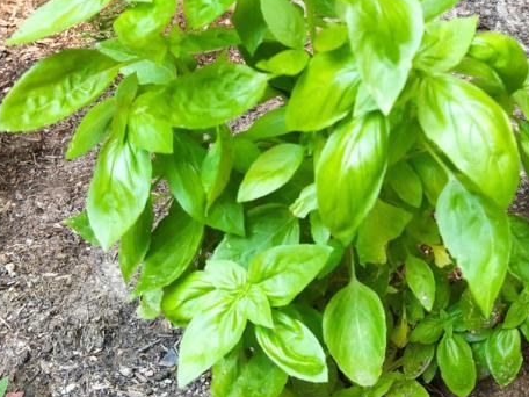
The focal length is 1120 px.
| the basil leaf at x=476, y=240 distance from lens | 62.7 centimetres. |
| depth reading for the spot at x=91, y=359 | 89.3 centimetres. |
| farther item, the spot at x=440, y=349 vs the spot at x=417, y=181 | The spot at x=440, y=349. |
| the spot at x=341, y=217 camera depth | 59.7 centimetres. |
